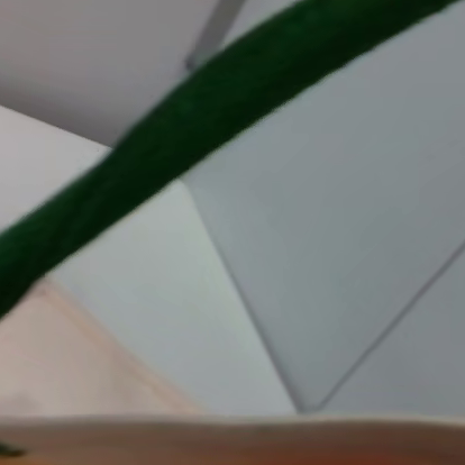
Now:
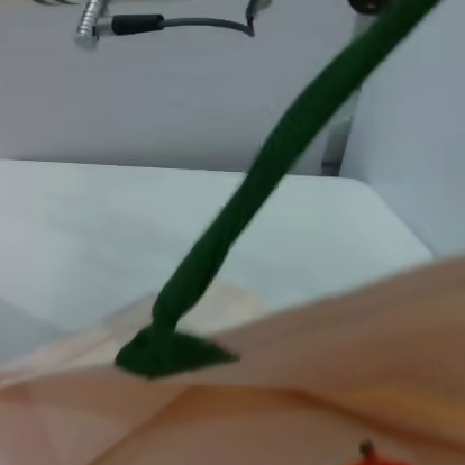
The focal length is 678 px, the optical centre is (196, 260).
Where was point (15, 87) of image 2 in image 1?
out of view
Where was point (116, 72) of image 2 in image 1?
out of view
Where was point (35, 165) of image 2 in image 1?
out of view
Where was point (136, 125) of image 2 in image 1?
out of view
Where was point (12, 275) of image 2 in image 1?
out of view
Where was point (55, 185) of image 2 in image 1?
out of view
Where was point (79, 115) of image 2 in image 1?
out of view
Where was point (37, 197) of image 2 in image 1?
out of view
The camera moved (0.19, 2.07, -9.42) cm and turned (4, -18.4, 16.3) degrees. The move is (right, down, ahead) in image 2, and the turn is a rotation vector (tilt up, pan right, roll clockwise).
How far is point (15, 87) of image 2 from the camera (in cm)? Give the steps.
Match in image 1: out of view, so can't triangulate
Depth ≈ 68.4 cm
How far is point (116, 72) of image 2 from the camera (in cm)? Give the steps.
Match in image 1: out of view, so can't triangulate
Depth ≈ 70.1 cm
